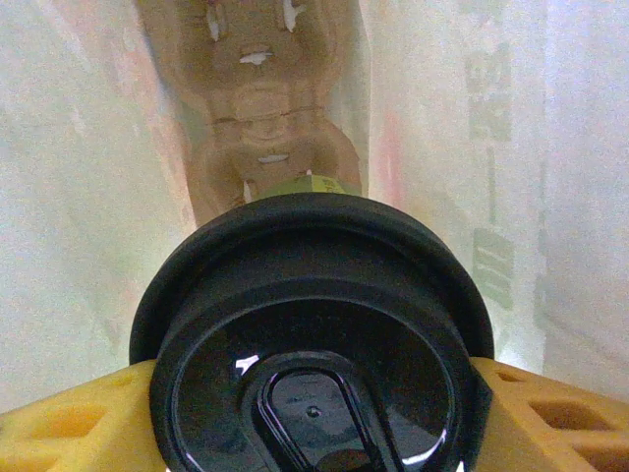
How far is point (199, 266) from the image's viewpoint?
0.283 ft

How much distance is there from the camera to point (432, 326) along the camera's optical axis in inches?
2.90

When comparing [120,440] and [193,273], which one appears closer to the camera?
[120,440]

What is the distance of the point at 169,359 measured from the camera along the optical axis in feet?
0.243

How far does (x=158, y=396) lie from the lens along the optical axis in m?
0.079

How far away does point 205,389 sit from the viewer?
79 mm

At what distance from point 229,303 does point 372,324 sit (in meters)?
0.028

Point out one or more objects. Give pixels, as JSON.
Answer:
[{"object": "bag", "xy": [69, 197]}]

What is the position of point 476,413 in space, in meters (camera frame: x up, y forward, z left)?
(-0.037, 0.081, -0.035)

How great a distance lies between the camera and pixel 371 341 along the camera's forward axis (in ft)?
0.253

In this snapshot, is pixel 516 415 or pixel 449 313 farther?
pixel 449 313

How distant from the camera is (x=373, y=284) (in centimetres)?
7.1

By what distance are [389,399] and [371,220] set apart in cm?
3.8

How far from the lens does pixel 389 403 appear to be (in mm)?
81

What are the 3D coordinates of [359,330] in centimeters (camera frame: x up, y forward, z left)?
(-1.9, 7.6, -1.0)

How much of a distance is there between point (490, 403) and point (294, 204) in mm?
56
